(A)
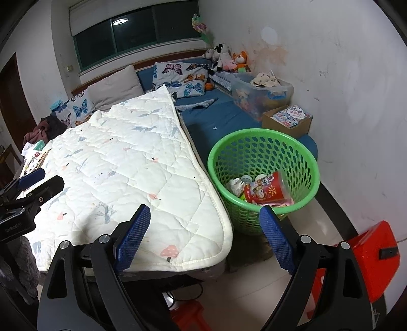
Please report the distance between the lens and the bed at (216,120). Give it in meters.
1.038 m
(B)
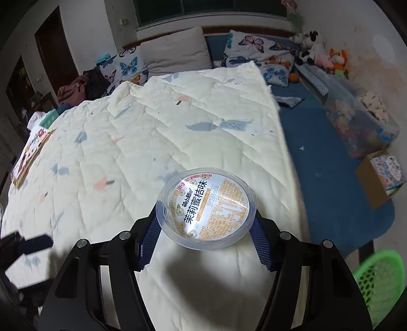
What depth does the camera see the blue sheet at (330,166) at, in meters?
0.492 m
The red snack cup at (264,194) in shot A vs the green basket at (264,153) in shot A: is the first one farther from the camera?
nope
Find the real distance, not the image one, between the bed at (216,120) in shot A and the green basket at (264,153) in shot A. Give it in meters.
0.638 m
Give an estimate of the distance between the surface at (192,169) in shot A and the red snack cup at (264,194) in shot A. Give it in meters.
0.201 m
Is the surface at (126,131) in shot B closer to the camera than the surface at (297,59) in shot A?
yep
